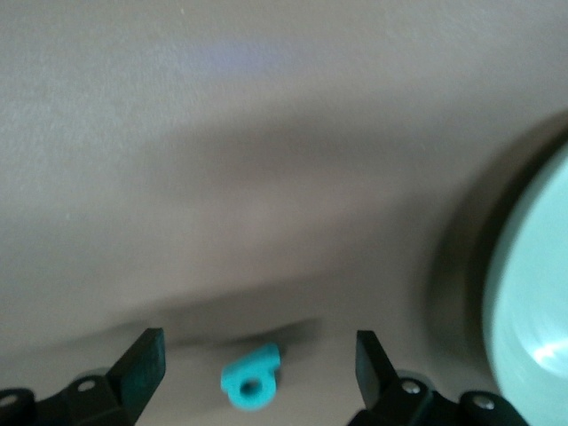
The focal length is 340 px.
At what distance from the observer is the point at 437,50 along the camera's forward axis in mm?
147

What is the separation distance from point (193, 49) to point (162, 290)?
106 millimetres

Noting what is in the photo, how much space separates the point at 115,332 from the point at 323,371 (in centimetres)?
10.6

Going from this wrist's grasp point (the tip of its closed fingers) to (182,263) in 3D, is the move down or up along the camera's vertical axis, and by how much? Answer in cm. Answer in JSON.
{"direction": "up", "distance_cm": 3.7}

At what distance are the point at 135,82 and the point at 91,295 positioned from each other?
96 millimetres

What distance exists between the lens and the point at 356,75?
14.6 centimetres

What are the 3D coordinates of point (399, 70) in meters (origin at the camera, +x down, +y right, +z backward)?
(-0.062, 0.049, -0.148)

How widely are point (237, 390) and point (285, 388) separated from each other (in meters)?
0.03

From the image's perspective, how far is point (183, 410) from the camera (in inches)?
6.94

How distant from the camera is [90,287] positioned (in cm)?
15.5

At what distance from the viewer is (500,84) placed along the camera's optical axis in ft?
0.51

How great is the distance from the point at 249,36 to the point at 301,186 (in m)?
0.07

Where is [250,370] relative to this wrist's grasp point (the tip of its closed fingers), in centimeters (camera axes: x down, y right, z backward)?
(1.7, -0.7, -0.3)

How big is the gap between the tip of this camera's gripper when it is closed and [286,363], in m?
0.02

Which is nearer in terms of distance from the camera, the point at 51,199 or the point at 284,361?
the point at 51,199

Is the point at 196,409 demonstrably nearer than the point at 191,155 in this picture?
No

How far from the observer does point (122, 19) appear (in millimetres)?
131

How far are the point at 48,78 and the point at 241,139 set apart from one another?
0.08 metres

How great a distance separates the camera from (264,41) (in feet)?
0.46

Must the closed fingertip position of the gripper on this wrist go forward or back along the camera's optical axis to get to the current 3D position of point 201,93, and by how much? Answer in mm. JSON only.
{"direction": "back", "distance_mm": 23}

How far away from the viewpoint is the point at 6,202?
0.14 meters

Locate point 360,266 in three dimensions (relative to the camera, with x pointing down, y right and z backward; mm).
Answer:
(26, 36, -168)

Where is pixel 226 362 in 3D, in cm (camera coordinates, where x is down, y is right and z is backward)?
(7.5, -3.0, -17.3)

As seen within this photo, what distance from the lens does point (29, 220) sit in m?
0.14

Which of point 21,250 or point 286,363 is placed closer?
point 21,250
